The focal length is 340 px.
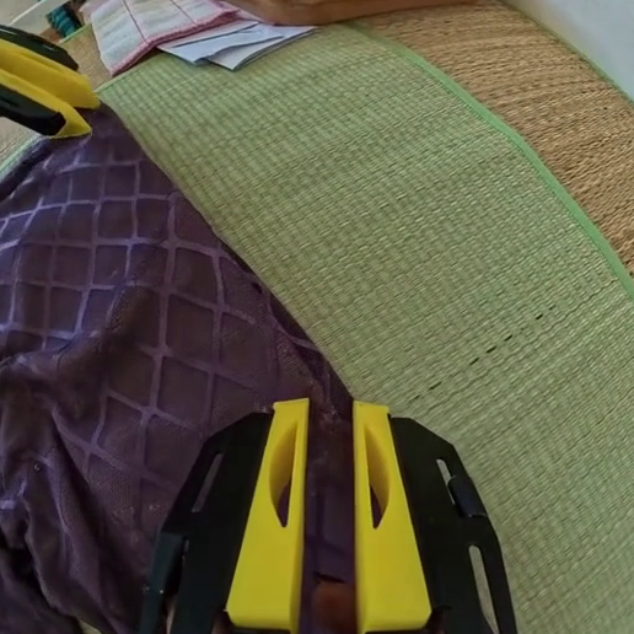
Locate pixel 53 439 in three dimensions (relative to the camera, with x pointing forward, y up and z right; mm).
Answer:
(180, -68, -178)

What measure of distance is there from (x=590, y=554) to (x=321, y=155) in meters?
0.348

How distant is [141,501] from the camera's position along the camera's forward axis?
0.166 meters

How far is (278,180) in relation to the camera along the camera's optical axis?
0.251 m

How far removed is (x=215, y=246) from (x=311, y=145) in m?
0.113

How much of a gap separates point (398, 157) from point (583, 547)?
30.9cm

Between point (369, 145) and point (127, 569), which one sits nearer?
point (127, 569)

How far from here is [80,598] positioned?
0.444 ft

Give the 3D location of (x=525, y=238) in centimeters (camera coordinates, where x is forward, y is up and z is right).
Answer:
(22.6, 6.5, 14.8)

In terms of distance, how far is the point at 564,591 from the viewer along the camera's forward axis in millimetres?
141

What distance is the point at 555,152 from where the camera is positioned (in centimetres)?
25.7

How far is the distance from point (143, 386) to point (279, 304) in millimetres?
98

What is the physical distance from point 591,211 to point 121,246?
366 mm

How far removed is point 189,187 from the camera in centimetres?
25.4

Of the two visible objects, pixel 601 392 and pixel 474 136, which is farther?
pixel 474 136

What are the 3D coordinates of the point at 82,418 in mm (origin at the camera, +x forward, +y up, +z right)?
(185, -55, -152)

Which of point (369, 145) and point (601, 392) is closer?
point (601, 392)

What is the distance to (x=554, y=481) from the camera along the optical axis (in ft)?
0.557

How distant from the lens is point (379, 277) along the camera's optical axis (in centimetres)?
22.0

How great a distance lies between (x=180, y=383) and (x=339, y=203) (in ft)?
0.522

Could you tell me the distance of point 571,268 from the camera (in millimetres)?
217
